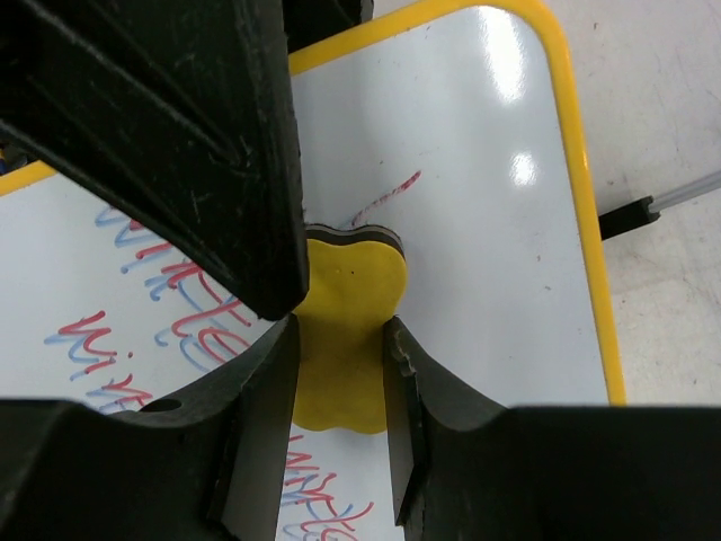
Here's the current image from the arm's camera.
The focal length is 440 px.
Operator: Estimate the camera's range to the whiteboard located at (x=484, y=225).
Robot: approximately 141 millimeters
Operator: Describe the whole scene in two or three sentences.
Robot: A black gripper holds a yellow eraser with a dark underside over a whiteboard with a yellow border. Red and blue scribbles cover part of the board. A pale, speckled surface is visible beyond its right edge.
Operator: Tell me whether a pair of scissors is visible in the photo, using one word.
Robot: No
Operator: Which is nearer to the camera, would you say: point (x=70, y=304) or the short red stroke located at (x=383, y=197)?
Robot: the short red stroke located at (x=383, y=197)
Operator: Tell me how far into the scene the yellow eraser located at (x=344, y=293) sits, measured from the camera.
Robot: approximately 136 millimeters
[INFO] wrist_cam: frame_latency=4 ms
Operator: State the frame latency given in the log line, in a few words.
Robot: 4 ms
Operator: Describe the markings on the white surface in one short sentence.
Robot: It has wavy, zigzagging scribbles in red and blue.
